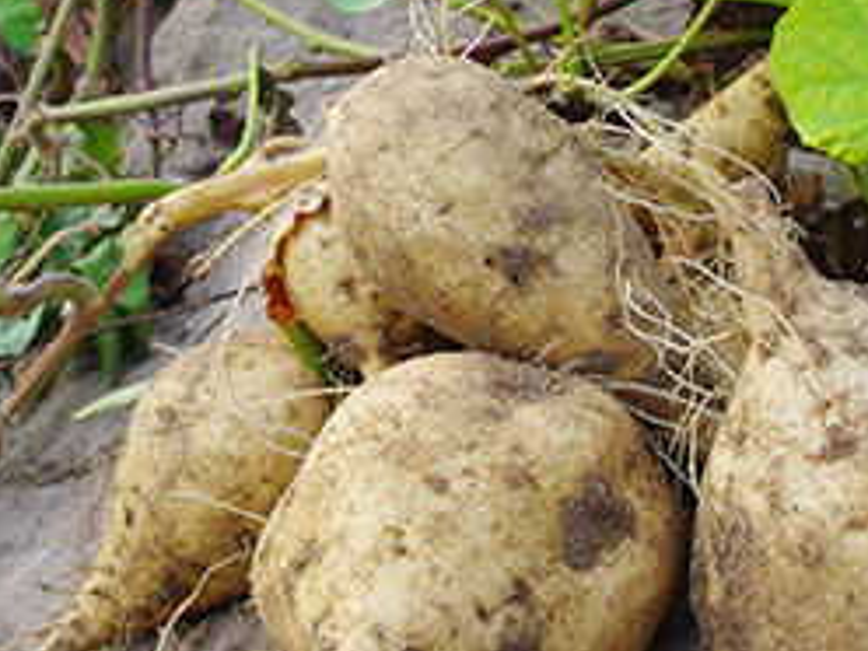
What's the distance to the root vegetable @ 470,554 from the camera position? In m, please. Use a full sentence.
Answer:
The root vegetable @ 470,554 lies at roughly 0.458 metres from the camera.
